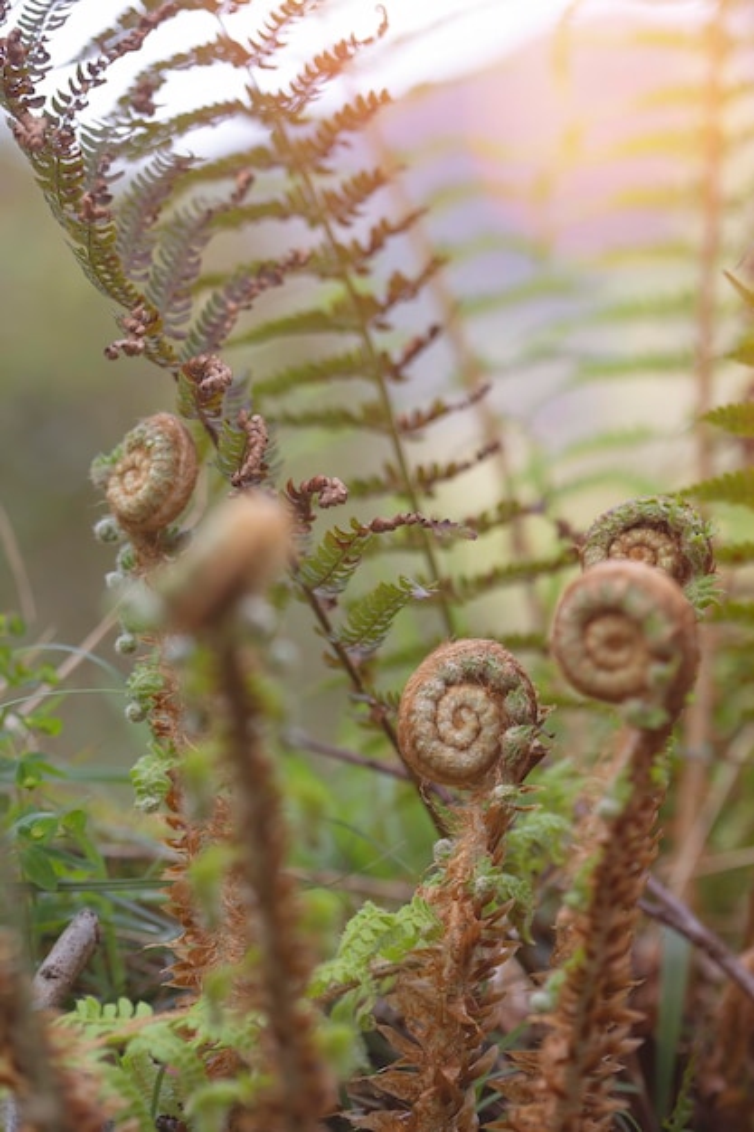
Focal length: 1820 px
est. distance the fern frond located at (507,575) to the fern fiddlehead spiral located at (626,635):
251 mm
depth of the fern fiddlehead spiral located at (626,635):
332 mm
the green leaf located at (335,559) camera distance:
415 mm
